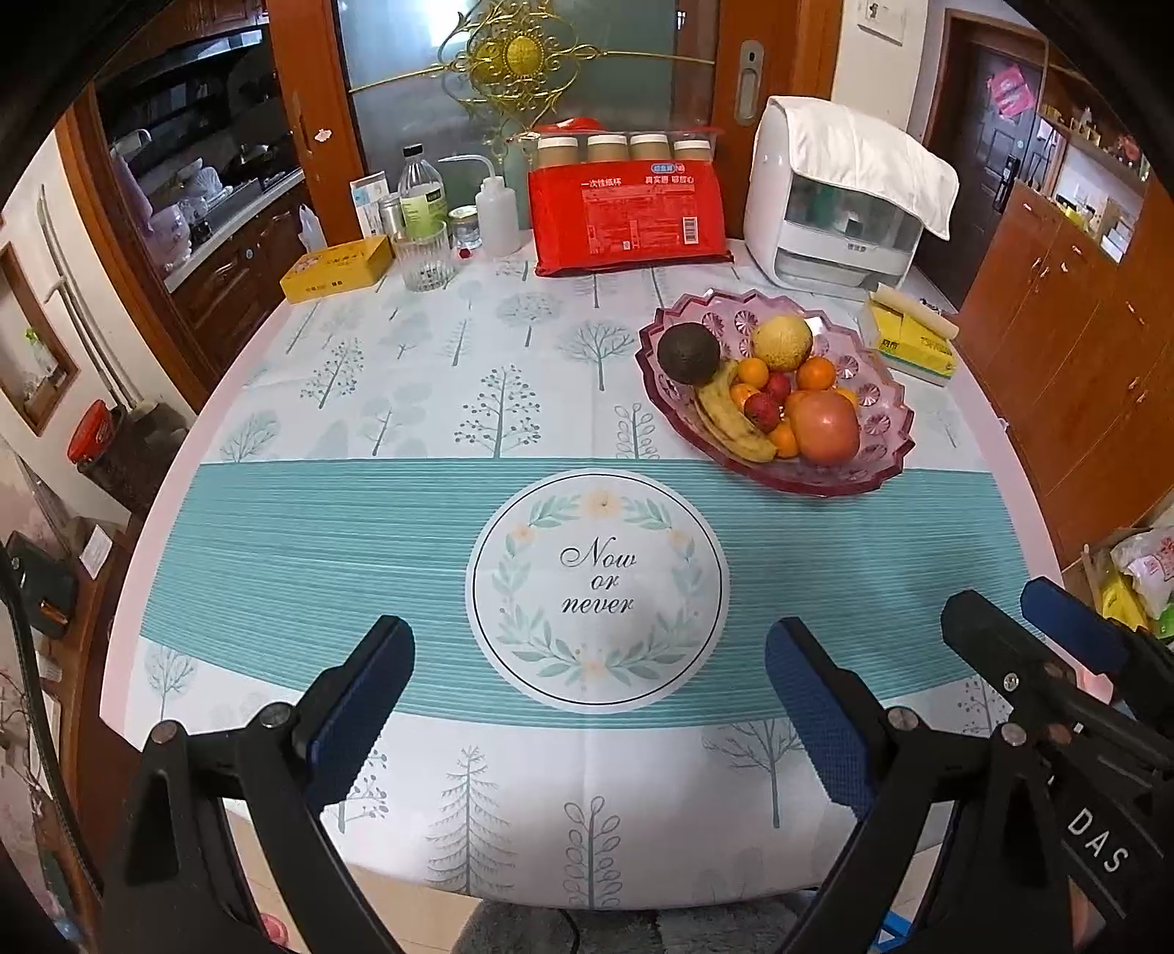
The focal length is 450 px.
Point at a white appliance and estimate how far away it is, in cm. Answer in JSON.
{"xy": [841, 200], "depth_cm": 44.3}
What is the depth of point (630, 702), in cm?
29.2
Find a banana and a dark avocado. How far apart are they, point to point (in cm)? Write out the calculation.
Banana: pixel (719, 412), depth ≈ 37.8 cm
Dark avocado: pixel (687, 349), depth ≈ 36.0 cm
Difference across the image ≈ 5.9 cm
Depth difference = 37.8 - 36.0 = 1.8 cm
Distance = √(difference across the image² + depth difference²) = √(5.9² + 1.8²) = 6.2 cm
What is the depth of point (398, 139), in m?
0.545
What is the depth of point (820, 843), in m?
0.221
